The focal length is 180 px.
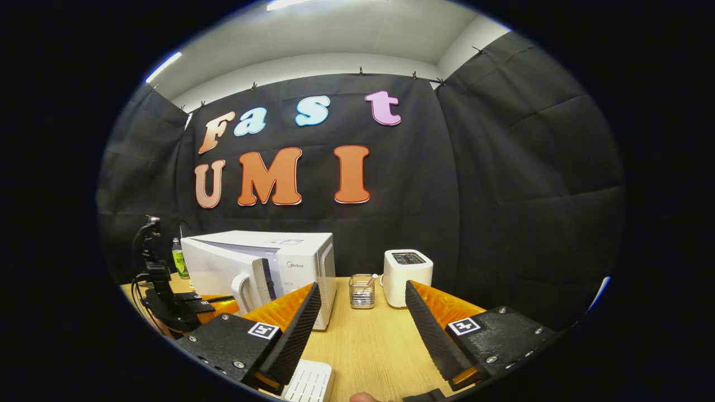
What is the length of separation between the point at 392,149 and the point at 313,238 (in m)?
0.599

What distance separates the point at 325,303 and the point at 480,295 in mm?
675

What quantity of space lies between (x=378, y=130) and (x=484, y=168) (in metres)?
0.541

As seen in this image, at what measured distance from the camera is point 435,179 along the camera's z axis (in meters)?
0.798

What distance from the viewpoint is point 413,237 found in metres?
0.775

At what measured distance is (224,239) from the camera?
37.7 centimetres

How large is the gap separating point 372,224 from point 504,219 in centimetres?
57.0

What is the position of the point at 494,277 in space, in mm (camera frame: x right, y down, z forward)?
(555, 333, 517)

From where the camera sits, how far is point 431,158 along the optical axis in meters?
0.808

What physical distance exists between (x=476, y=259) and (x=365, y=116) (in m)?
0.935

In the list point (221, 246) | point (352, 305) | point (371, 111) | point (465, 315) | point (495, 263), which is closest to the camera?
point (465, 315)

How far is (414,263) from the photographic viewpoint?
16.33 inches

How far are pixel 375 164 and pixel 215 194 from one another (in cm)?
87.6

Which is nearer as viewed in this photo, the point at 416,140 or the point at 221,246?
the point at 221,246

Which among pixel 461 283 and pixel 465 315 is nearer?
pixel 465 315

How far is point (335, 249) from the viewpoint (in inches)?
30.17

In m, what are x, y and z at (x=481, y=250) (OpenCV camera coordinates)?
(0.528, 0.218, 0.611)

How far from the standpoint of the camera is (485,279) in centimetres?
55.4

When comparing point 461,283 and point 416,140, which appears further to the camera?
point 416,140

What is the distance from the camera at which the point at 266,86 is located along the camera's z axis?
80.3 cm

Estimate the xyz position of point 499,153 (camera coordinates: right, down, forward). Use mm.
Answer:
(596, -250, 548)

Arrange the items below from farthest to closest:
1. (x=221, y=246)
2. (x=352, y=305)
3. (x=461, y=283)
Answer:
(x=461, y=283)
(x=352, y=305)
(x=221, y=246)

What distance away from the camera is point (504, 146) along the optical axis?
0.520 metres
